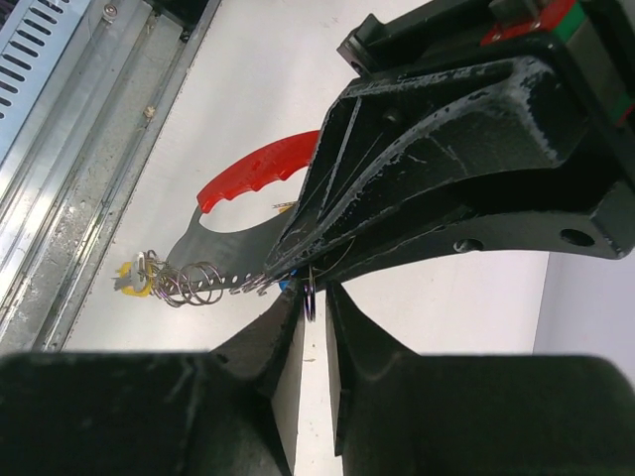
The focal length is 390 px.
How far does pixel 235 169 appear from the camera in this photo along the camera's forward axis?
8.86 inches

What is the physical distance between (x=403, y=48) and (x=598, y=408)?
0.400ft

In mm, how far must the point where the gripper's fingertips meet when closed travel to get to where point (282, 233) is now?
27

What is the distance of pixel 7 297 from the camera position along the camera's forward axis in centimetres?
28.9

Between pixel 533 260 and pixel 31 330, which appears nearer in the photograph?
pixel 31 330

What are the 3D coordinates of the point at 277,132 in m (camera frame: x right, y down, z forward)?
(-0.045, -0.117, 0.416)

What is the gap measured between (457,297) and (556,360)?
0.582m

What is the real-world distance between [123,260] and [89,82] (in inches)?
5.99

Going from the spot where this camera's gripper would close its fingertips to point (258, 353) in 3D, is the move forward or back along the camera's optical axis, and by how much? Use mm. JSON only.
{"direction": "back", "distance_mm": 72}

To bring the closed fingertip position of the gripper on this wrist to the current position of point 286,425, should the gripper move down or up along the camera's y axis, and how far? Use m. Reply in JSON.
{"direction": "down", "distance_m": 0.022}

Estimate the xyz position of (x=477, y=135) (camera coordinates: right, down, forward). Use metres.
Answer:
(0.034, -0.023, 0.083)

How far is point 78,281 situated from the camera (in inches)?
12.36

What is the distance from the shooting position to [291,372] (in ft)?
0.297

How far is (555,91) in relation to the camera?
7.4 cm

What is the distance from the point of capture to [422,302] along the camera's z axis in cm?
53.5

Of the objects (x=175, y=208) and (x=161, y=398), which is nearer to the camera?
(x=161, y=398)

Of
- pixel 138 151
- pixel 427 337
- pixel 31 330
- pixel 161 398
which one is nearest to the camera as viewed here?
pixel 161 398

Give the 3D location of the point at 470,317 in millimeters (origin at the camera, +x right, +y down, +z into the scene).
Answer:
(235, 119, 596)

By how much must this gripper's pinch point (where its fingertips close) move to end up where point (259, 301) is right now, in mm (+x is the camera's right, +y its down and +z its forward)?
(-60, 46, 250)

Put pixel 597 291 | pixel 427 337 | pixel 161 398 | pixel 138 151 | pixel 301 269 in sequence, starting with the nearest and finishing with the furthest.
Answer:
pixel 161 398 → pixel 301 269 → pixel 138 151 → pixel 427 337 → pixel 597 291

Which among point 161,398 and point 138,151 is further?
point 138,151

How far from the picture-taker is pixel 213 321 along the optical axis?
0.373 m

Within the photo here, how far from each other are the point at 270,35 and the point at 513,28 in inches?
15.35

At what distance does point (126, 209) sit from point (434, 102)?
306 millimetres

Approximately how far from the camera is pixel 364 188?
0.383 feet

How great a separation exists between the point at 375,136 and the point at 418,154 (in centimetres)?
3.9

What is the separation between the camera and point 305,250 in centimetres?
14.3
